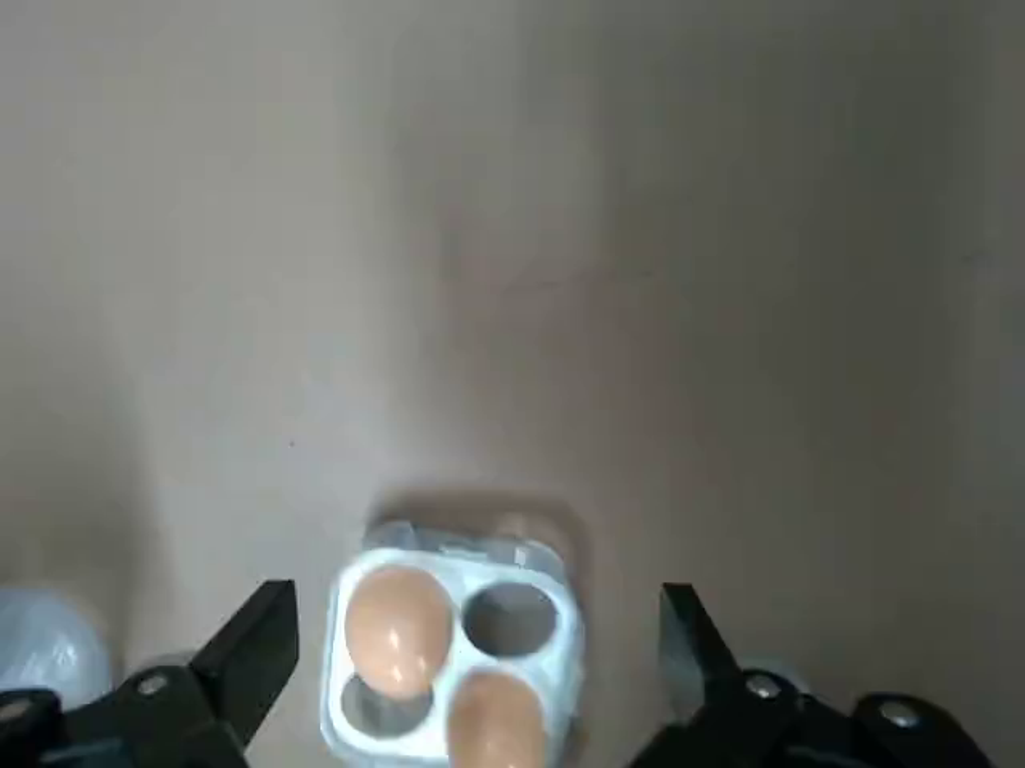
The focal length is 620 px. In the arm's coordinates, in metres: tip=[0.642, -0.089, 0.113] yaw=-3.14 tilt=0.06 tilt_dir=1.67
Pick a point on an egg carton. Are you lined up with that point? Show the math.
Egg carton: at (369, 728)
Where the gripper would land: (499, 457)
Gap right in the picture ≈ -0.056 m
Gap up in the picture ≈ -0.113 m
Picture right, in the arm's axes = (cos(yaw), sin(yaw)) = (cos(-3.14), sin(-3.14)) = (-1.000, -0.002)
Picture up, in the arm's axes = (-sin(yaw), cos(yaw)) = (0.002, -1.000)
Move = gap right × picture right + gap up × picture up = -0.056 × (-1.000, -0.002) + (-0.113) × (0.002, -1.000) = (0.056, 0.113) m
New position = tip + move = (0.642, -0.089) + (0.056, 0.113) = (0.698, 0.024) m
Length of the move = √(0.056² + 0.113²) = 0.126 m
Lined up (within 0.02 m)? 0.126 ≥ 0.02, so no
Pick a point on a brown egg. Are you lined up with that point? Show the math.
Brown egg: at (401, 612)
Where the gripper would land: (499, 457)
Gap right in the picture ≈ -0.037 m
Gap up in the picture ≈ -0.048 m
Picture right, in the arm's axes = (cos(yaw), sin(yaw)) = (cos(-3.14), sin(-3.14)) = (-1.000, -0.002)
Picture up, in the arm's axes = (-sin(yaw), cos(yaw)) = (0.002, -1.000)
Move = gap right × picture right + gap up × picture up = -0.037 × (-1.000, -0.002) + (-0.048) × (0.002, -1.000) = (0.037, 0.048) m
New position = tip + move = (0.642, -0.089) + (0.037, 0.048) = (0.679, -0.041) m
Length of the move = √(0.037² + 0.048²) = 0.061 m
Lined up (within 0.02 m)? 0.061 ≥ 0.02, so no
